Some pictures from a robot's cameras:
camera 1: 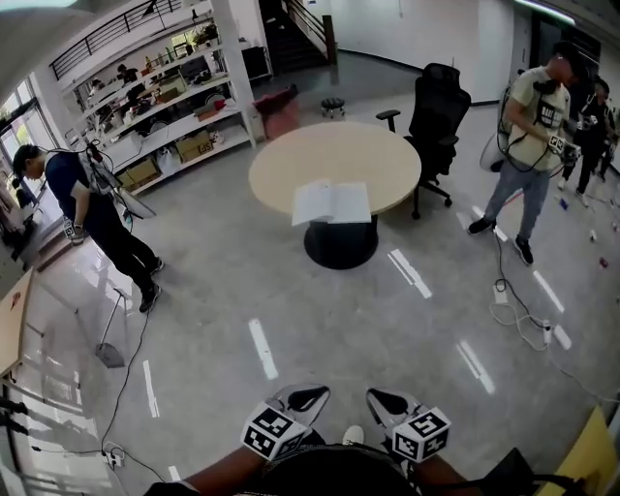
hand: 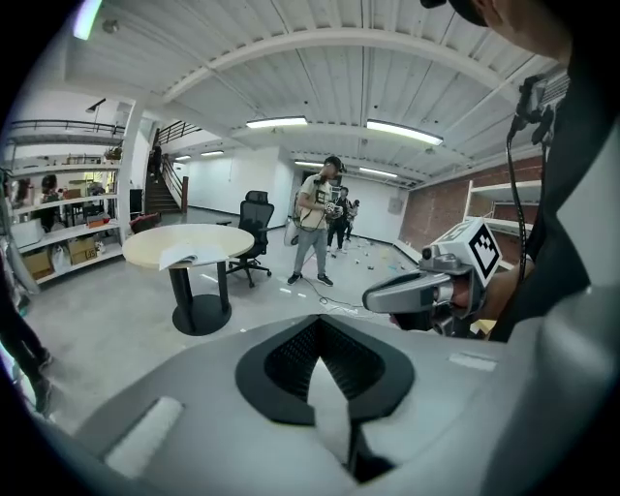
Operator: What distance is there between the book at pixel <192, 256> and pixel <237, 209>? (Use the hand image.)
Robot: approx. 486 cm
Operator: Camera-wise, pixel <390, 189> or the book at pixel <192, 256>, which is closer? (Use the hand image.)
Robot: the book at pixel <192, 256>
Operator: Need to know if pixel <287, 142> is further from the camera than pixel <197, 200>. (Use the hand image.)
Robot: no
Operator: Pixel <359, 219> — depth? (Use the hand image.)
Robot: approx. 558 cm
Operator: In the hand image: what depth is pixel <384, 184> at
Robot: approx. 510 cm
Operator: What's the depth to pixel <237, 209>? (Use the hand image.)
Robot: approx. 475 cm
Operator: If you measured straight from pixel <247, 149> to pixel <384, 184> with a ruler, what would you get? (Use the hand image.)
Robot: approx. 513 cm
